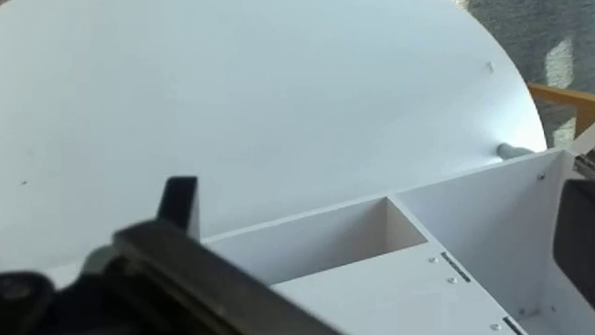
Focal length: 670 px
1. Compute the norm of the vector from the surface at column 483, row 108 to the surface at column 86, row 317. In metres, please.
0.800m.
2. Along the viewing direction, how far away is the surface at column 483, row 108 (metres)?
0.852m.
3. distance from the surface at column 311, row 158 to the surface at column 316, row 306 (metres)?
0.223m.
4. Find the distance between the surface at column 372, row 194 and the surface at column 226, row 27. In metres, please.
0.256m.
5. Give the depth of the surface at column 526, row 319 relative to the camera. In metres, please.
0.942m.
